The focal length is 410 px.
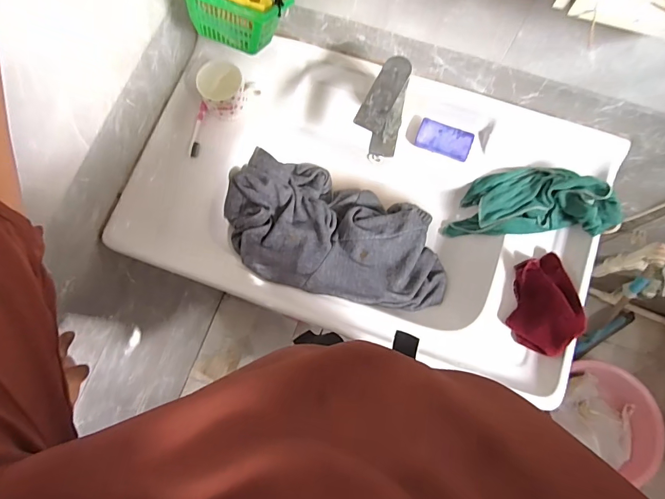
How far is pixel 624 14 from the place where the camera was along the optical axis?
1.381ft

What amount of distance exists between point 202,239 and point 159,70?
1.010ft

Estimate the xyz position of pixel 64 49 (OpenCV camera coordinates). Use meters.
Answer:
(-0.348, -0.260, 0.530)

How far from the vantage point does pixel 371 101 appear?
24.23 inches

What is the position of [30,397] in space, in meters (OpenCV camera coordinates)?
(-0.146, 0.072, 0.197)

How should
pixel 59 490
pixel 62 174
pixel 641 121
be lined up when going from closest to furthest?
pixel 59 490
pixel 62 174
pixel 641 121

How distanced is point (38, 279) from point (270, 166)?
1.971 feet

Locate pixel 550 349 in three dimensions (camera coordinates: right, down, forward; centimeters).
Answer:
(33.3, 15.2, 62.5)

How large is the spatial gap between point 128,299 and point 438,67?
2.521 feet

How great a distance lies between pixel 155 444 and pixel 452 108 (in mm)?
754

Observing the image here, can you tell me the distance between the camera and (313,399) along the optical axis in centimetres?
29.6

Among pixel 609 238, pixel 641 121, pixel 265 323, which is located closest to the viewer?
pixel 641 121

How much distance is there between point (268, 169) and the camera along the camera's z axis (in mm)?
798

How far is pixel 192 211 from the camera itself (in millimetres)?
758

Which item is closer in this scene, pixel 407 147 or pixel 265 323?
pixel 407 147

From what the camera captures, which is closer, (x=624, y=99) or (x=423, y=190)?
(x=624, y=99)

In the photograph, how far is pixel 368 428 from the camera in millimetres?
286

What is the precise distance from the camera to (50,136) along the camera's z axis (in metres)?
0.558

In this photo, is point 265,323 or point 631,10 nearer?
point 631,10

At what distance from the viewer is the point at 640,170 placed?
29.86 inches

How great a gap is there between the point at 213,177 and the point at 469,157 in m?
0.494

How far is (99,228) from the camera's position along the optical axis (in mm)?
706

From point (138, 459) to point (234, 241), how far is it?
1.981 feet
